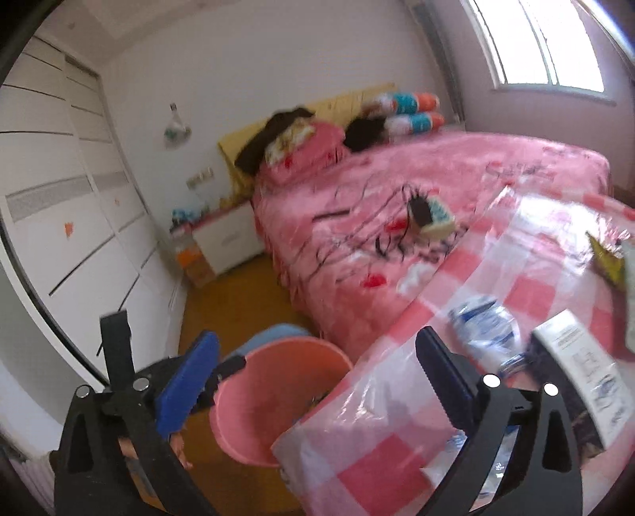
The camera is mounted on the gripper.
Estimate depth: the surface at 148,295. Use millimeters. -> 1267 millimeters.
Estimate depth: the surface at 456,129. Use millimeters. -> 2034 millimeters.
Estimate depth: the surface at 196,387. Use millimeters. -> 80 millimeters.
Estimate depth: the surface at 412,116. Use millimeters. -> 1705 millimeters.
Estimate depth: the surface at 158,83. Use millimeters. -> 1341 millimeters.
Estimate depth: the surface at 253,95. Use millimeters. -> 1700 millimeters.
